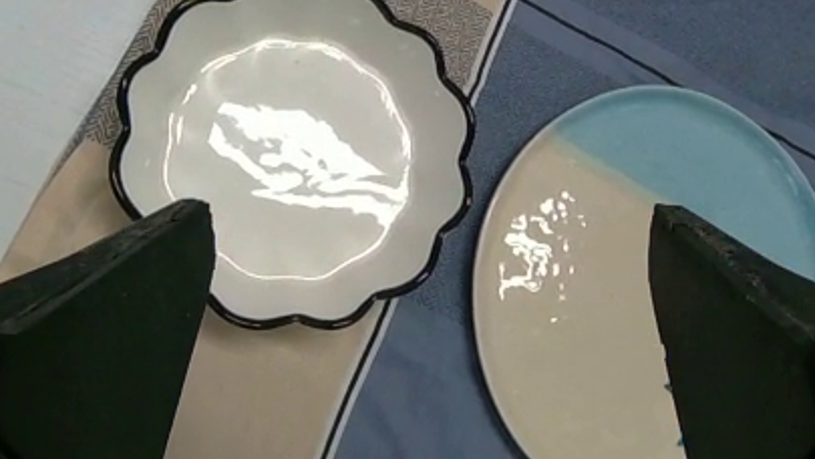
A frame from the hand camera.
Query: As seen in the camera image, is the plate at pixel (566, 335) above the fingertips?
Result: No.
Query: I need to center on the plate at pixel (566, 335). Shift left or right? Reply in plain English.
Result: Compared with the jaws, the plate at pixel (566, 335) is off to the right.
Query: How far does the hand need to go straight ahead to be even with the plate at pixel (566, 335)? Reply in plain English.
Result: Measured along the approach axis, the fingertips are short of the plate at pixel (566, 335) by 7.9 cm.
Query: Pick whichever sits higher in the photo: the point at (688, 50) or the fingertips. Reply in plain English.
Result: The point at (688, 50) is higher in the photo.
